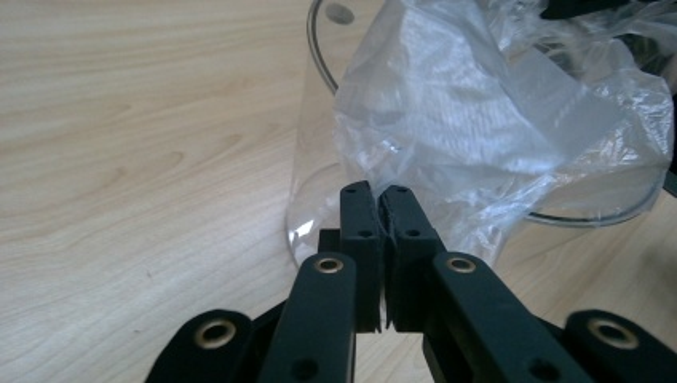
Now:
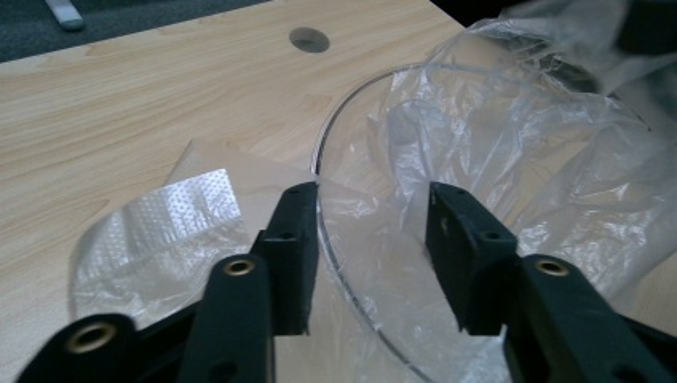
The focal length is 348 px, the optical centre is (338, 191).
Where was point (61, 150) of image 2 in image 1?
[96, 61]
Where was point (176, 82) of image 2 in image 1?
[206, 26]
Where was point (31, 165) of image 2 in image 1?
[68, 68]
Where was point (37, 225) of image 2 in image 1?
[65, 114]
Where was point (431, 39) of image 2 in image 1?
hidden
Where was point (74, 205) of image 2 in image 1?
[100, 104]
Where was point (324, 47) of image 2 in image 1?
[347, 20]
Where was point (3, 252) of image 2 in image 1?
[34, 129]
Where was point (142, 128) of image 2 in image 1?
[171, 56]
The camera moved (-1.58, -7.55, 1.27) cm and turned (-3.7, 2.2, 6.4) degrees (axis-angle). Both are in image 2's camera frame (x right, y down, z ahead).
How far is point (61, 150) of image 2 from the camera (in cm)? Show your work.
Match in image 1: (96, 61)
Lens distortion: small
Corrected for the turn = (96, 61) rotated by (3.7, -2.2, -6.4) degrees = (54, 61)
Shift in y = 61 - 150 = -89 px
Pixels from centre = 61 - 191 = -130 px
Depth = (focal length * move down - pixels from centre * move ahead) / shift = (348 * (-7.55) - (-130) * 1.27) / (-89) = (-2627.4 - (-165.1)) / (-89) = -2462.3 / (-89) = 27.7 cm
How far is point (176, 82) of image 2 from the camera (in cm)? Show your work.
Match in image 1: (206, 26)
Lens distortion: small
Corrected for the turn = (206, 26) rotated by (3.7, -2.2, -6.4) degrees = (166, 12)
Shift in y = 12 - 82 = -70 px
Pixels from centre = 12 - 191 = -179 px
Depth = (focal length * move down - pixels from centre * move ahead) / shift = (348 * (-7.55) - (-179) * 1.27) / (-70) = (-2627.4 - (-227.33)) / (-70) = -2400.07 / (-70) = 34.3 cm
